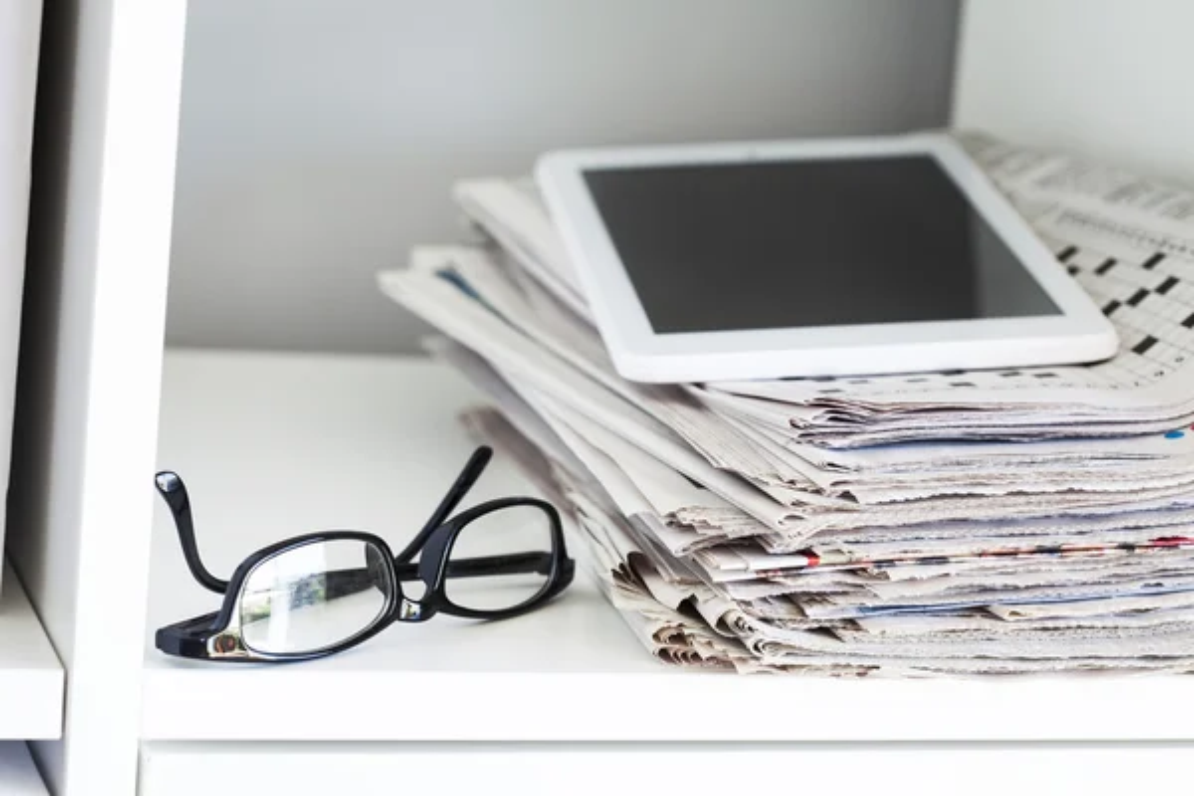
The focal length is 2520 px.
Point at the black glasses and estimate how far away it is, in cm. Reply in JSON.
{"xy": [371, 580], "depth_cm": 83.1}
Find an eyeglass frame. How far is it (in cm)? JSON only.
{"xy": [397, 570], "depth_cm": 82.5}
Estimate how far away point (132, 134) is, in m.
0.732
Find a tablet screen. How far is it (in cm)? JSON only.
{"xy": [808, 243], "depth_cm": 100.4}
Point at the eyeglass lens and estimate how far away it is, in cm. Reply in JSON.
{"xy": [315, 597], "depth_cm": 81.8}
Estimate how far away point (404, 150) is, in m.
1.232
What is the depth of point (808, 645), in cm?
80.4
